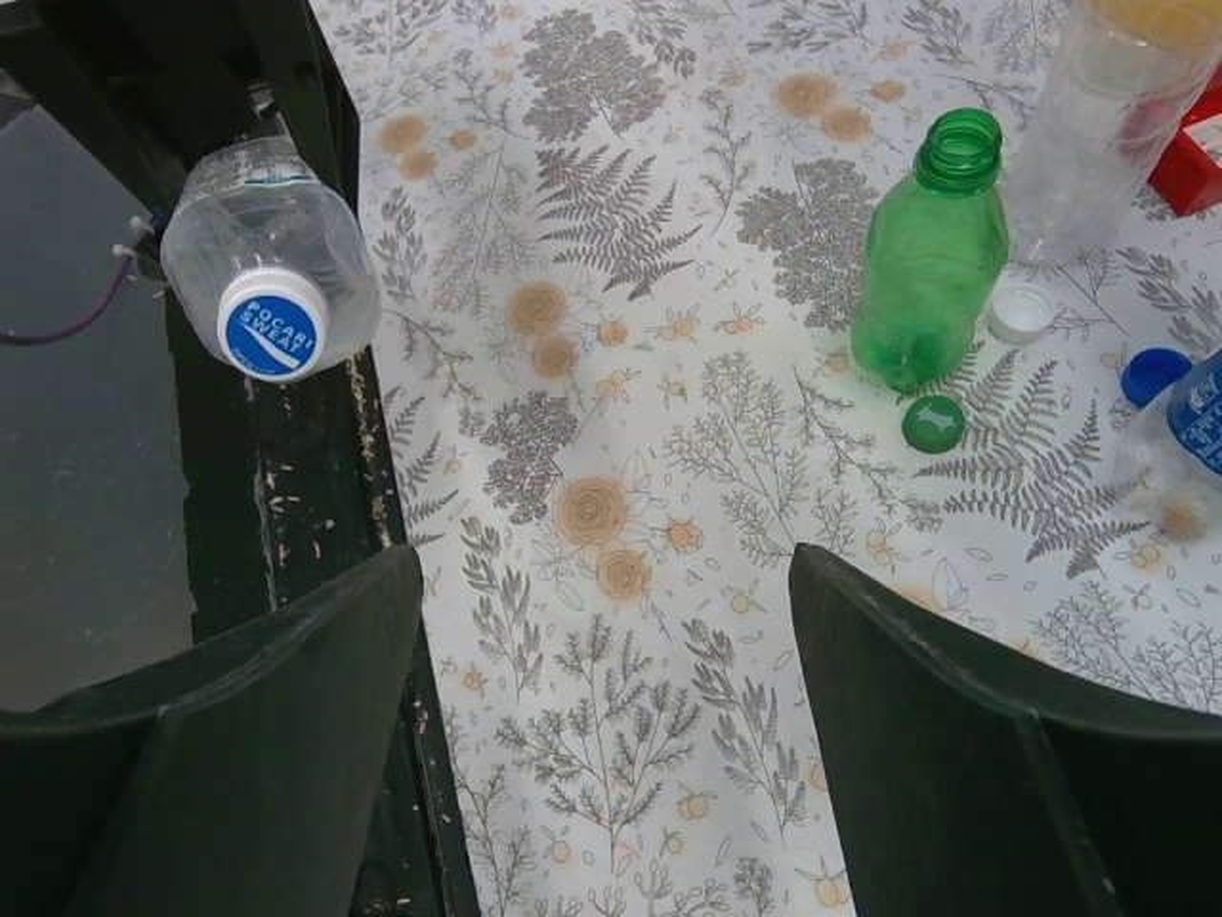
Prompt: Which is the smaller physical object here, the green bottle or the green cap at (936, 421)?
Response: The green cap

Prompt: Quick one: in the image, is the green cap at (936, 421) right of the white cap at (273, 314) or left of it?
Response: Right

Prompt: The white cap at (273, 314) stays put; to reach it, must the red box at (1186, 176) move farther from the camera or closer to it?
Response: Closer

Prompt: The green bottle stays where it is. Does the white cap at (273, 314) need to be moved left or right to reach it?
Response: Right

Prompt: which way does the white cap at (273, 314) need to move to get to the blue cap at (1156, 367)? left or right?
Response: Right

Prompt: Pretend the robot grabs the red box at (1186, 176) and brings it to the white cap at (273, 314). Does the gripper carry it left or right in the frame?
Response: Left

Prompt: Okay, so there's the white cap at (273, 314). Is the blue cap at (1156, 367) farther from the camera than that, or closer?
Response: Farther

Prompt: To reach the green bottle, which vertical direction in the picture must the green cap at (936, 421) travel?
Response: Up

